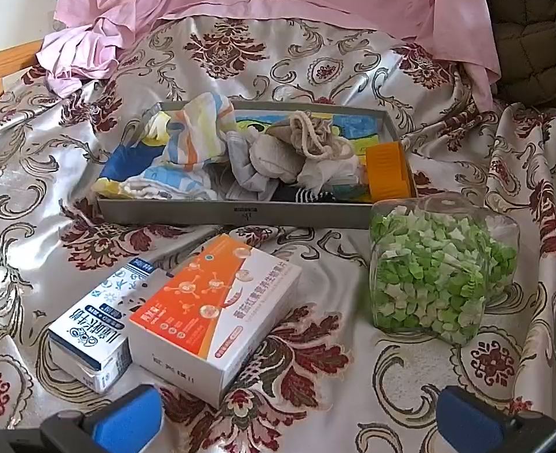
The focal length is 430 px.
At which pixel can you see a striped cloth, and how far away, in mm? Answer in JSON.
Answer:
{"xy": [202, 129], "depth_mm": 452}

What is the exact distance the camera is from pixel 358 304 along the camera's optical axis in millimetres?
343

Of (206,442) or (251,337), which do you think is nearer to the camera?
(206,442)

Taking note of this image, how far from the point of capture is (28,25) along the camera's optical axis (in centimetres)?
112.3

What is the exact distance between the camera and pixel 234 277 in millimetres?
320

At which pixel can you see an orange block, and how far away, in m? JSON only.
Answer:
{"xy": [388, 165], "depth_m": 0.471}

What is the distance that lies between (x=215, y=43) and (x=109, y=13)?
42.0 cm

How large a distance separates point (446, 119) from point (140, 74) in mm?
525

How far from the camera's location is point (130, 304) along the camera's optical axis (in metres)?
0.303

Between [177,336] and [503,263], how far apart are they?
26.2cm

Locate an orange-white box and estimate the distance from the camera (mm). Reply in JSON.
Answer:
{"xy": [217, 307], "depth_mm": 289}

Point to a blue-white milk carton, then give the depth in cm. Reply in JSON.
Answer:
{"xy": [99, 324], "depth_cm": 27.8}

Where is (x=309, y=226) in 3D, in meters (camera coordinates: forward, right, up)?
(0.454, 0.033, 0.000)

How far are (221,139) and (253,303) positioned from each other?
231 millimetres

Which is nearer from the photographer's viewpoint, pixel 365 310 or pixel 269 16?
pixel 365 310

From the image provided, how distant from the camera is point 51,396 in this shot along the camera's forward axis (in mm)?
242

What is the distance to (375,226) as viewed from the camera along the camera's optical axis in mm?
373

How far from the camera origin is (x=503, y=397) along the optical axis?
25.4cm

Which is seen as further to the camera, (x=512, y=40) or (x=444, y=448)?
(x=512, y=40)

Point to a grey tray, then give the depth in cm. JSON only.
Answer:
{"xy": [235, 215], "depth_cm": 44.6}

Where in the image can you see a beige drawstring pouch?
[294, 144]

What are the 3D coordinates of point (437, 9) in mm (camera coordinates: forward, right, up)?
(742, 306, 443)

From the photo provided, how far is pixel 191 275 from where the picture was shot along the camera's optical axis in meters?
0.313
